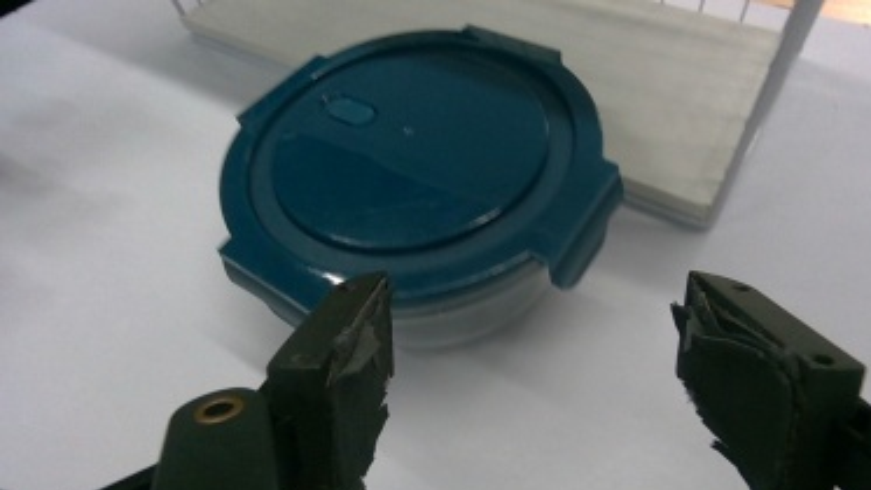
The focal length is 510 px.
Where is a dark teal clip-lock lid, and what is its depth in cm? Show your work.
Position in the image: (416, 169)
Endpoints: (221, 196), (601, 144)
Size in pixels = sqrt((601 - 221)**2 + (196 - 144)**2) = 384 px
Actual size ~ 14.2 cm
Depth = focal length * actual size / size in pixels = 510 * 14.2 / 384 = 18.9 cm
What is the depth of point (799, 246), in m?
0.234
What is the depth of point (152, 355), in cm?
23.4
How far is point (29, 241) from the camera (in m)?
0.278
